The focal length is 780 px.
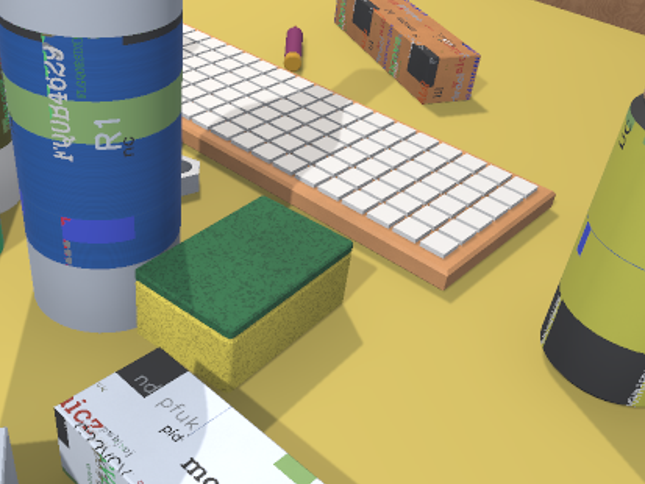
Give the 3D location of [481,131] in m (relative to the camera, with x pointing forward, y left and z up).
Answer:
(0.602, -0.120, 0.083)

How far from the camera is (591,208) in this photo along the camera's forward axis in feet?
1.183

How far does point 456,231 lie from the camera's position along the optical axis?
0.455 metres

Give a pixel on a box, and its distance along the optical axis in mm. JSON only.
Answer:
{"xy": [406, 42], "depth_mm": 638}

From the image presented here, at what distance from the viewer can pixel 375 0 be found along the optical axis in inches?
27.63

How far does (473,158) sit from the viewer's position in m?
0.530

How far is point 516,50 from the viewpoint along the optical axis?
2.456 feet

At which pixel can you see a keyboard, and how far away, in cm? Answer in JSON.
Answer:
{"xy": [352, 163], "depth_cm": 50.6}

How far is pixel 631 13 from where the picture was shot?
2.695ft

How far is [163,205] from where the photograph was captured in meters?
0.354

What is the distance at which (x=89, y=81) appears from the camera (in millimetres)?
300
